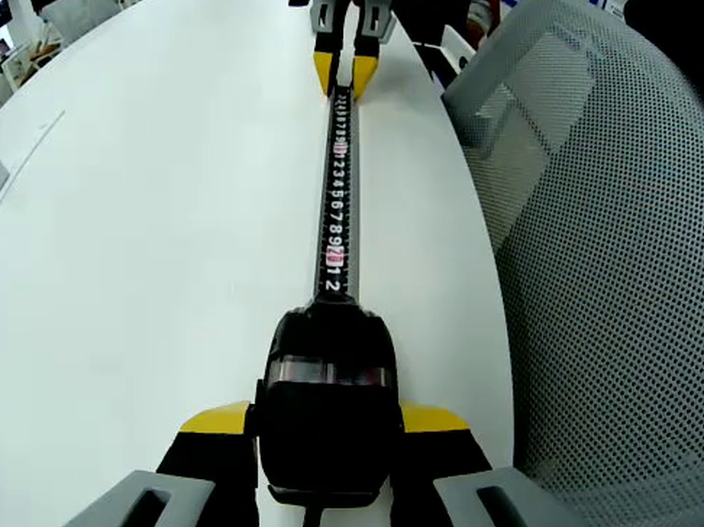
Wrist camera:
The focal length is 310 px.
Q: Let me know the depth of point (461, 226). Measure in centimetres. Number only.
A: 22
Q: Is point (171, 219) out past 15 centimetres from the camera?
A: yes
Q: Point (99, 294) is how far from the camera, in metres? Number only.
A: 0.17
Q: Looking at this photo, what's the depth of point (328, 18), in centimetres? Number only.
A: 24
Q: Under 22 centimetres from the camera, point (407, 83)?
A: no
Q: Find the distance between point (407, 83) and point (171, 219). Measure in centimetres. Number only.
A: 30
